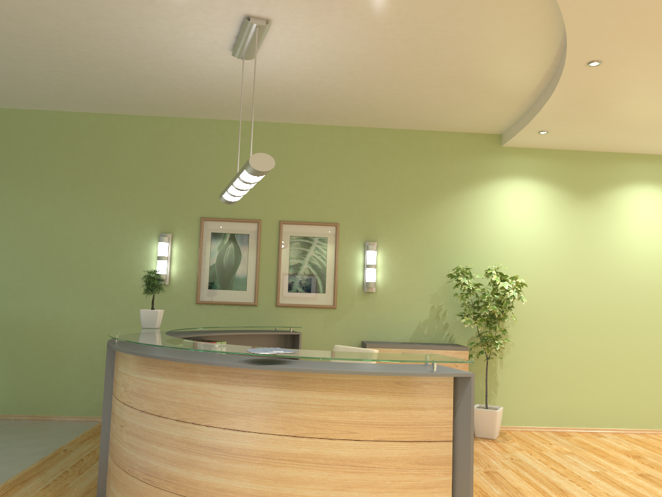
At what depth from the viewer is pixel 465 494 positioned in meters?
2.88

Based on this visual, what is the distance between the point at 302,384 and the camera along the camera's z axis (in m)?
2.92

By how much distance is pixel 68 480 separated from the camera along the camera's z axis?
4.33 metres

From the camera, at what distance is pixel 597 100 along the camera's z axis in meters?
5.31

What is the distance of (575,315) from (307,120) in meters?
3.92

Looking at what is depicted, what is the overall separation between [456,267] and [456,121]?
1.66m

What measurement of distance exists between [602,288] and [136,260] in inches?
216

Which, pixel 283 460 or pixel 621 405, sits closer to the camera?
pixel 283 460

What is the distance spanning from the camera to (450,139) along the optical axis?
690 centimetres

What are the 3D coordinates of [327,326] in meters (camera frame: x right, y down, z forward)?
(-0.04, 0.90, 6.62)

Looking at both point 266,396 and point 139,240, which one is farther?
point 139,240

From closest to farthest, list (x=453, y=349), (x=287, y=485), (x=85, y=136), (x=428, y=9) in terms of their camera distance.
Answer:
(x=287, y=485), (x=428, y=9), (x=453, y=349), (x=85, y=136)

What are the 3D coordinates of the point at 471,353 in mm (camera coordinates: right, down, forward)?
(1641, 1226, 6690)

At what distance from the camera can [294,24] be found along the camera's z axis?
4.37 m

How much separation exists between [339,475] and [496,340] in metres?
3.95

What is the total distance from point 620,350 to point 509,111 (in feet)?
10.3

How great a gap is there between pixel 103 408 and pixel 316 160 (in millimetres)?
3787

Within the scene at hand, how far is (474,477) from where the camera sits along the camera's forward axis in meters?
4.76

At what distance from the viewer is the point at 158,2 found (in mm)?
4113

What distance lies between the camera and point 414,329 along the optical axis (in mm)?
6673

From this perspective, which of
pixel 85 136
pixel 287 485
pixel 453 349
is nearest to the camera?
pixel 287 485

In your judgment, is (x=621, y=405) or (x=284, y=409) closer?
(x=284, y=409)

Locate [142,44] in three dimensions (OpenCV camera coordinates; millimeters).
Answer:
(-1583, -1707, 4815)
